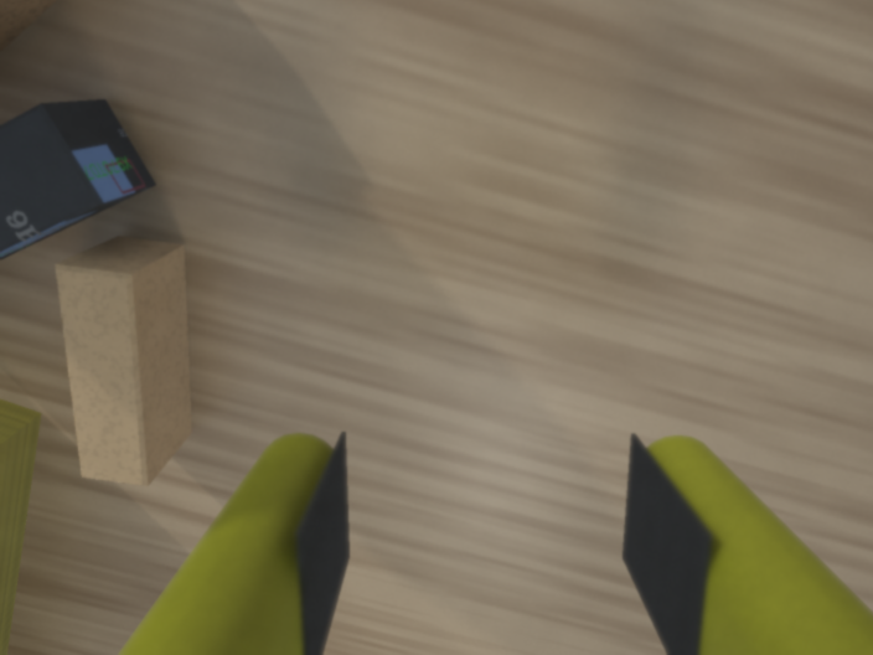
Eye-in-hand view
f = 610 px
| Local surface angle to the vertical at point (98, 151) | 0 deg |
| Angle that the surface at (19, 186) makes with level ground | 0 deg |
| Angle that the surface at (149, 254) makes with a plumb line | 0 deg |
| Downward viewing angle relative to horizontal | 67 deg |
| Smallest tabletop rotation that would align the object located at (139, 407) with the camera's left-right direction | 83 deg |
